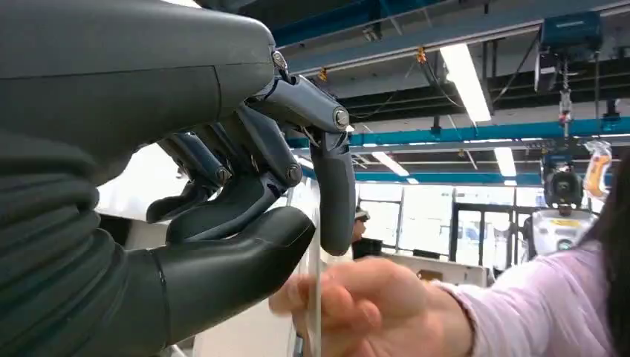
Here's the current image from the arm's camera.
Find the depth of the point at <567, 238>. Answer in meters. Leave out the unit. 1.53
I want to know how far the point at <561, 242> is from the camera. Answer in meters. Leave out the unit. 1.53
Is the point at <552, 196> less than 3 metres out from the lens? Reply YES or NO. YES
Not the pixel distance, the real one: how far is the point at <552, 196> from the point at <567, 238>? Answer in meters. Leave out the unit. 0.28
